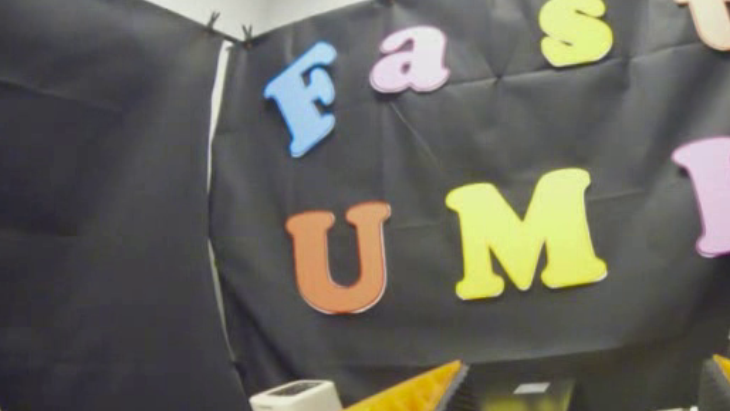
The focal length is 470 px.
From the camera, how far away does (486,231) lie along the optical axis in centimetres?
105.2

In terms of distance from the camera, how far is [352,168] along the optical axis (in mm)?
1298

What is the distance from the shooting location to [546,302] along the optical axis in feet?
3.06

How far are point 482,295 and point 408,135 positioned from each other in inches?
20.47

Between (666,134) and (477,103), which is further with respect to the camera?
(477,103)

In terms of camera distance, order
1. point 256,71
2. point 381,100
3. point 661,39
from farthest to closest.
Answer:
point 256,71, point 381,100, point 661,39

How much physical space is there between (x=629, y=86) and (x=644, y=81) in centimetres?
4.0

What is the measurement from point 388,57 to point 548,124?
56.6 centimetres

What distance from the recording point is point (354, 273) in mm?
1198

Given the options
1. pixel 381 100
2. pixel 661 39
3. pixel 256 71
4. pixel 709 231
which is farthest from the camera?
pixel 256 71

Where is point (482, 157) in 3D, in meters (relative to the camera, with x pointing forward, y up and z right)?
(1.112, 0.138, 0.293)

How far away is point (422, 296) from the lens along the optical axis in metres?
1.08

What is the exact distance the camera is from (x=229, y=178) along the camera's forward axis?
4.939ft

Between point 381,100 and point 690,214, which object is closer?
point 690,214

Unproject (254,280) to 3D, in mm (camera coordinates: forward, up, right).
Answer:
(1360, -249, -357)

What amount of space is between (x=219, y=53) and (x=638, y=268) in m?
1.67

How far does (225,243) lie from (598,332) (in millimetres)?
1140

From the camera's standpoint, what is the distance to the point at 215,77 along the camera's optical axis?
1625 millimetres

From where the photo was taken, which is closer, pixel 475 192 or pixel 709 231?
pixel 709 231

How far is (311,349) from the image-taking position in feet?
3.99

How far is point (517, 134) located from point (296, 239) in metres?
0.71

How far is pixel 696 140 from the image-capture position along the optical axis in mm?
821

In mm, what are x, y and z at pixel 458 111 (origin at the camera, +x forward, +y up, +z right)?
(1173, 281, 239)
